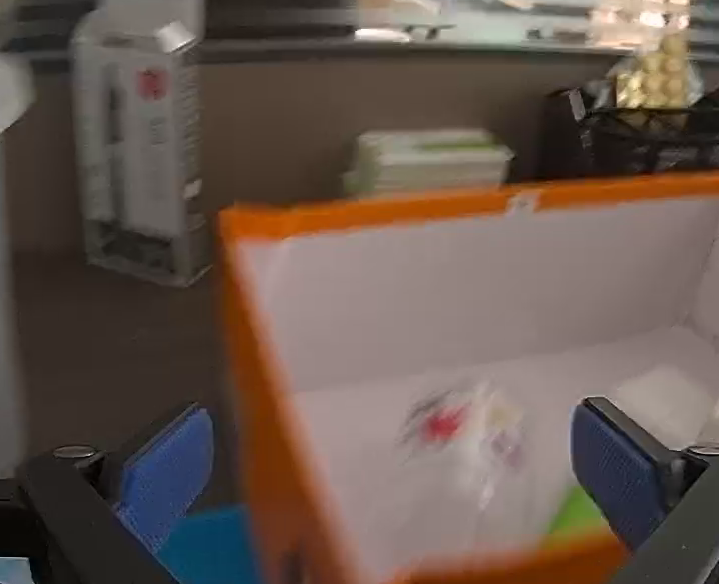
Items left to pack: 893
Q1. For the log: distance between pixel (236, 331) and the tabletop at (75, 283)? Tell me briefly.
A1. About 216 millimeters apart.

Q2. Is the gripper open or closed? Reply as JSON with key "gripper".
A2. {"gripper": "open"}

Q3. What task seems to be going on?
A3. Picking or placing items in a box

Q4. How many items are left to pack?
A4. 893 items

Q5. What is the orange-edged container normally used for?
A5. It is normally used for holding or storing things.

